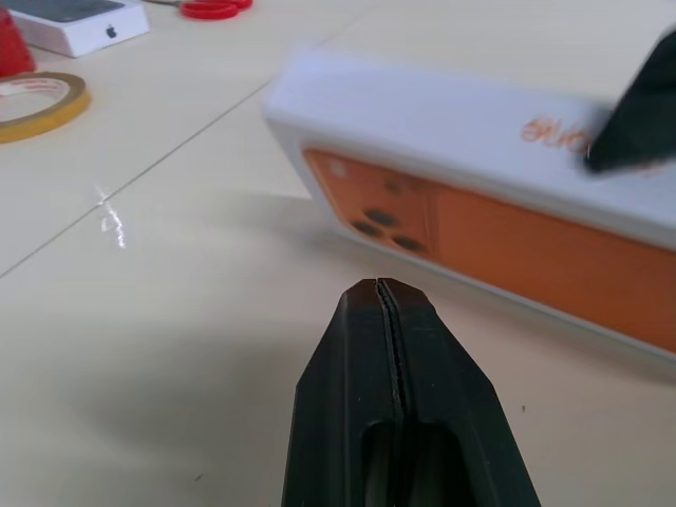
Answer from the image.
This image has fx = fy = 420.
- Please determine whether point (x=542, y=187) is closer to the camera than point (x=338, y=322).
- nope
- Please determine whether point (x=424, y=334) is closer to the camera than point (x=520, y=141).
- yep
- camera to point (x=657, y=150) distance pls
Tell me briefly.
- Around 9.0 cm.
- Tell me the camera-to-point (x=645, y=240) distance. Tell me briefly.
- The camera is 10.0 cm from point (x=645, y=240).
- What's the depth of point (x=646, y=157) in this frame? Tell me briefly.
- Roughly 9.1 cm from the viewpoint.
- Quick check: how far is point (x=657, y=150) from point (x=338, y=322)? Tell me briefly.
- It's about 8.0 cm.
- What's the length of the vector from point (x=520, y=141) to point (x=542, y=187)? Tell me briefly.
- Around 1.5 cm.
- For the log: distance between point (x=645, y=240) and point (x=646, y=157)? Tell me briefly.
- That's roughly 2.1 cm.
